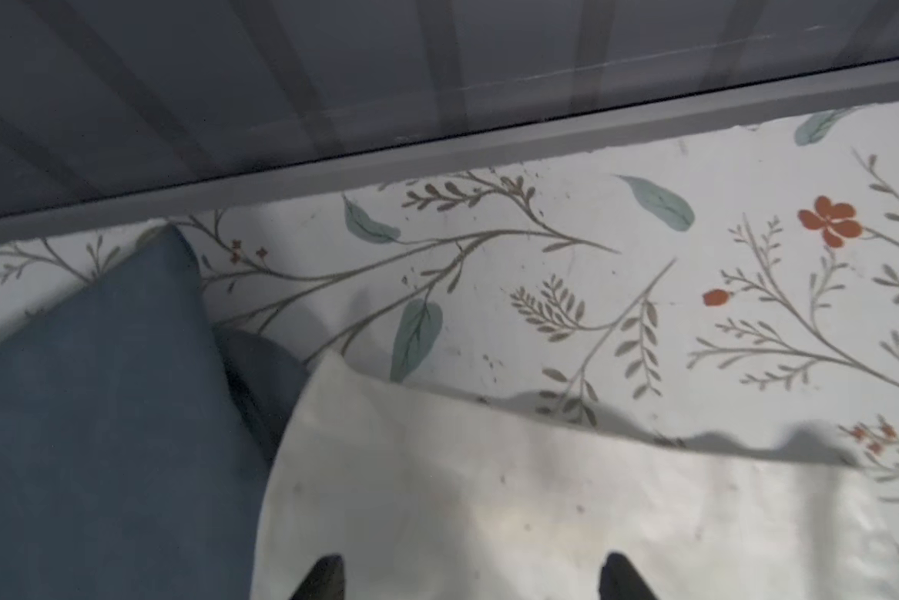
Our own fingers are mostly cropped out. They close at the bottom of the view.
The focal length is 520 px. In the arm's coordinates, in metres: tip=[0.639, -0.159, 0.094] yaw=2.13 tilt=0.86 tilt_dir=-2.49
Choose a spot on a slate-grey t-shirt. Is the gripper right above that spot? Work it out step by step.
Slate-grey t-shirt: pixel (8, 507)
Going straight down, the gripper lands at: (486, 561)
Gap right in the image ≈ -0.129 m
Gap up in the image ≈ 0.015 m
Image right, in the arm's axes = (cos(yaw), sin(yaw)) = (cos(2.13), sin(2.13)) = (-0.531, 0.848)
Image up, in the arm's axes = (-sin(yaw), cos(yaw)) = (-0.848, -0.531)
Move = gap right × image right + gap up × image up = -0.129 × (-0.531, 0.848) + 0.015 × (-0.848, -0.531) = (0.056, -0.117) m
Target = tip + move = (0.639, -0.159) + (0.056, -0.117) = (0.695, -0.276) m
Distance to move = √(0.056² + (-0.117)²) = 0.130 m
Lined up (within 0.02 m)? 0.130 ≥ 0.02, so no
